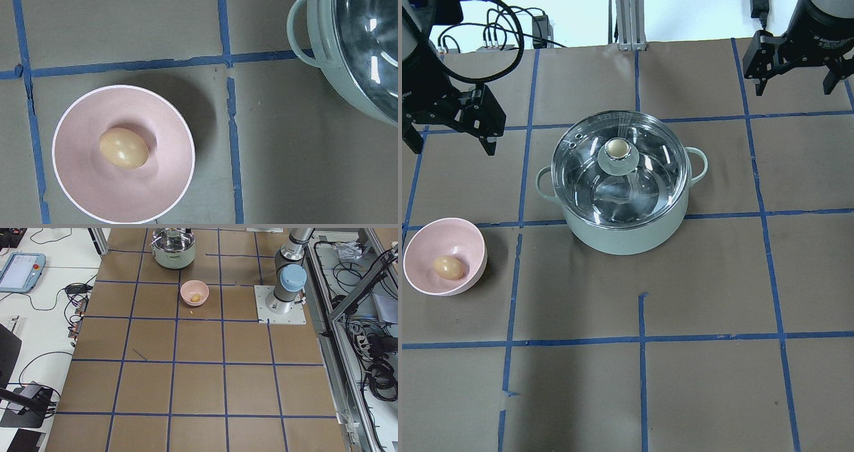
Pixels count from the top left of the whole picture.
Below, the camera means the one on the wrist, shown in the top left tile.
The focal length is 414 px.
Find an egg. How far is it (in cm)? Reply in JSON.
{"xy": [125, 148], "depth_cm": 45.7}
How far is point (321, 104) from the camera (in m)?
0.48
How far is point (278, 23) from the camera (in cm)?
47.3
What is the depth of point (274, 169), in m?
0.49
